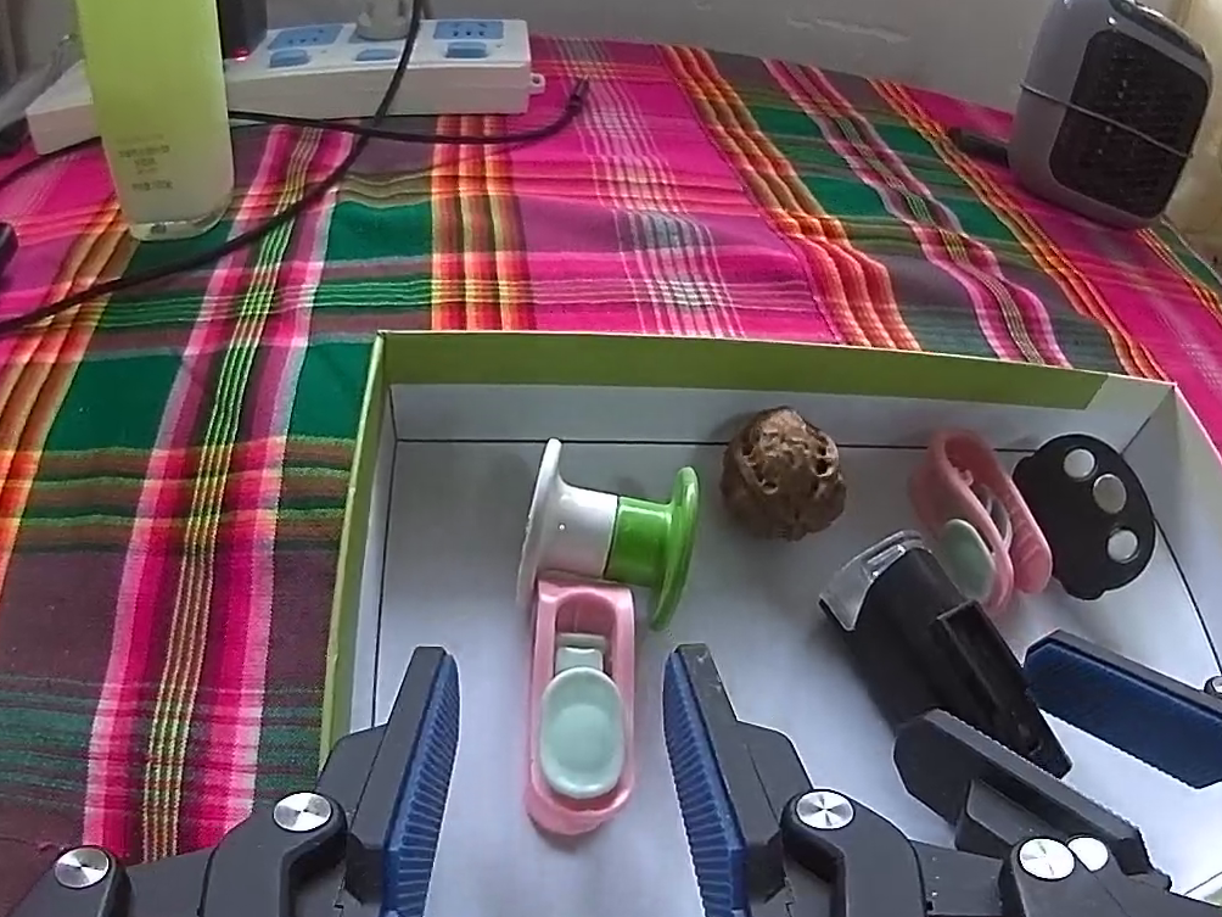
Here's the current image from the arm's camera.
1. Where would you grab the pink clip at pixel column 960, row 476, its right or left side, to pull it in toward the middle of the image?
Left
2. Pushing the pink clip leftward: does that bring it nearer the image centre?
Yes
